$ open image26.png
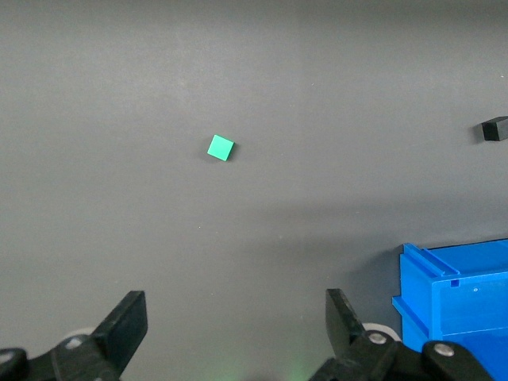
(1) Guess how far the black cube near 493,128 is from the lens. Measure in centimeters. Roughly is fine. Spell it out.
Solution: fifty-four centimetres
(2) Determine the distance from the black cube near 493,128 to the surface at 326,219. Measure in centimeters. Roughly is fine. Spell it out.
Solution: thirty-four centimetres
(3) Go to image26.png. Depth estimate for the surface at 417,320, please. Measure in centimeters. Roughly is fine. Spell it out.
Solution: fifty-five centimetres
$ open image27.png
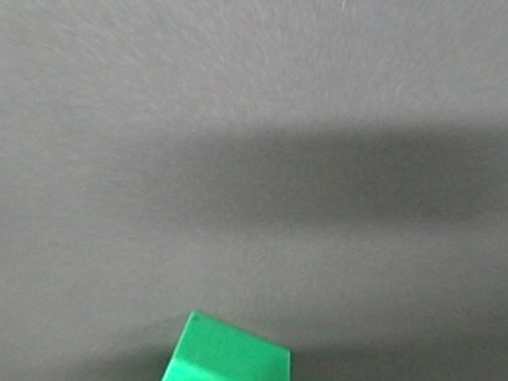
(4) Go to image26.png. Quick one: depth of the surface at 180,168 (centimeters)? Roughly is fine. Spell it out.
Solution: fifty-seven centimetres
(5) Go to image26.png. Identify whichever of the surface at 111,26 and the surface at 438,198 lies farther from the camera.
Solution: the surface at 438,198
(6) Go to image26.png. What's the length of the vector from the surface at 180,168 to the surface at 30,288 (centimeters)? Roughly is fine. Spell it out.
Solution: thirty-nine centimetres
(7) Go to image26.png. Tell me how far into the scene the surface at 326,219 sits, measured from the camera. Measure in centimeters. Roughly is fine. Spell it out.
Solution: fifty-nine centimetres
